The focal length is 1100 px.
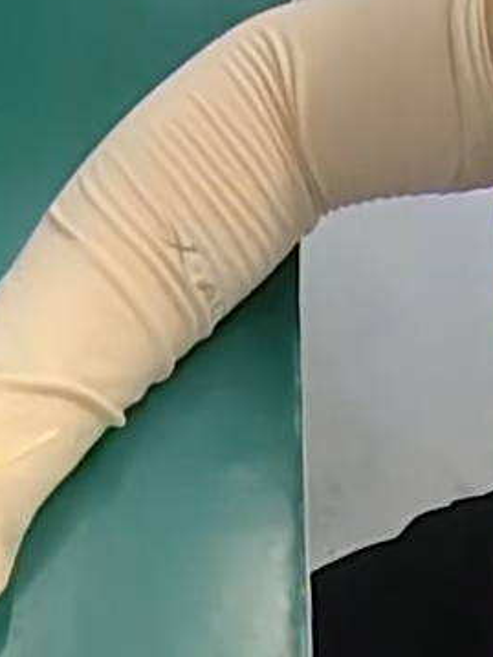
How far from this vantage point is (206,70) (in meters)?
0.36

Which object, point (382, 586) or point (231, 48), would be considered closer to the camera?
point (231, 48)

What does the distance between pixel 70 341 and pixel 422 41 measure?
0.489 feet

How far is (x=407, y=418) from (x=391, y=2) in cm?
94.2

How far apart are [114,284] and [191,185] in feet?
0.14

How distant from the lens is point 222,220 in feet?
1.16

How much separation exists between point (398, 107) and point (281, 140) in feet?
0.13

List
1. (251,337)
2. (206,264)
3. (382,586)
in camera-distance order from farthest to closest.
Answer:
1. (382,586)
2. (251,337)
3. (206,264)

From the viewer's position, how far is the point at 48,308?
326 millimetres

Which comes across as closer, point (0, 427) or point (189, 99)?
point (0, 427)

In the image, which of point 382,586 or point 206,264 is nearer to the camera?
point 206,264

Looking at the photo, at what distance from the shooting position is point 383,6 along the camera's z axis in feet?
1.17

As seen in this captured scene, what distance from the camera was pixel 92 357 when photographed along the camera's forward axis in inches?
12.73

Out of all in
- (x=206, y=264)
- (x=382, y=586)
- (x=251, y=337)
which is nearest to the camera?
(x=206, y=264)

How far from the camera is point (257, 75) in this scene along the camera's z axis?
1.173ft

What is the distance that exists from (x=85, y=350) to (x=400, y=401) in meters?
0.96

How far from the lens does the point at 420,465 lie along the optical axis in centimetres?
128.1

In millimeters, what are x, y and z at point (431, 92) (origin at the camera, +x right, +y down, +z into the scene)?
(60, -76, 355)

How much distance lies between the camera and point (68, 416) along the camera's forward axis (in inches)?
12.56

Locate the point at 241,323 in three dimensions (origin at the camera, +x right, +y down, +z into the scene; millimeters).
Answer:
(-2, -2, 387)

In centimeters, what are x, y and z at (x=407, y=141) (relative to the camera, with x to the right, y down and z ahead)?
(5.3, -6.2, 36.3)

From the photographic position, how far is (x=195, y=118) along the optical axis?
0.36 metres

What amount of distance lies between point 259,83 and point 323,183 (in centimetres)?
4.2
